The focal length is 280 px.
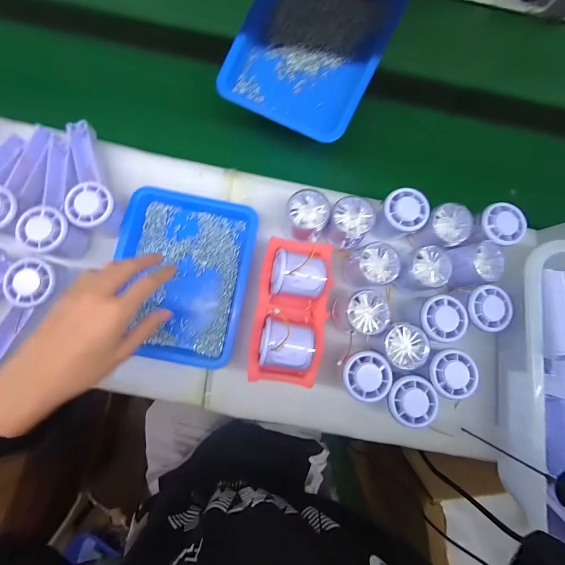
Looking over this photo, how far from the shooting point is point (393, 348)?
0.360 m

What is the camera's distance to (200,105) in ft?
3.787

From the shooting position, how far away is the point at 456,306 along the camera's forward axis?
362mm

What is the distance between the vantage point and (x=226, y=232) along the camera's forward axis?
0.397 metres

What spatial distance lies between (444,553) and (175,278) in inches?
34.56

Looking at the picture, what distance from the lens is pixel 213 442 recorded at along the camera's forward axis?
0.504m

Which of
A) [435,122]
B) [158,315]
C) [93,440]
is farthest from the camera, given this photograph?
[93,440]

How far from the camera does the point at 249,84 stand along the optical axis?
0.362 m

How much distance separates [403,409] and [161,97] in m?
1.410

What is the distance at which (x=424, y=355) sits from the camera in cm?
35.0

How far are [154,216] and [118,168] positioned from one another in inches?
3.26

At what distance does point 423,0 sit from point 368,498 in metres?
1.371

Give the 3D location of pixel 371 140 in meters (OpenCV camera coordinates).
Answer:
(0.267, -0.434, 0.849)

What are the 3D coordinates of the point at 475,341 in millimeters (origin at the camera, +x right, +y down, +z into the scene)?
(293, 87, 452)

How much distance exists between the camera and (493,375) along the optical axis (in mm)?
419

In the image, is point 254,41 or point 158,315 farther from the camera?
point 254,41

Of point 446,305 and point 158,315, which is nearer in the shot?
point 158,315

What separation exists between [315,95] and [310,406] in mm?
424

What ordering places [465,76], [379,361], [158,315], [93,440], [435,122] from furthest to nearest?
[93,440], [435,122], [465,76], [379,361], [158,315]

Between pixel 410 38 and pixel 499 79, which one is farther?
pixel 410 38

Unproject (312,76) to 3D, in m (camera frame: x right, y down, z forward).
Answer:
(0.038, -0.273, 0.359)

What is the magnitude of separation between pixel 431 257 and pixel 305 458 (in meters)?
0.426

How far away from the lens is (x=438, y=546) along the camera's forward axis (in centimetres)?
71.8
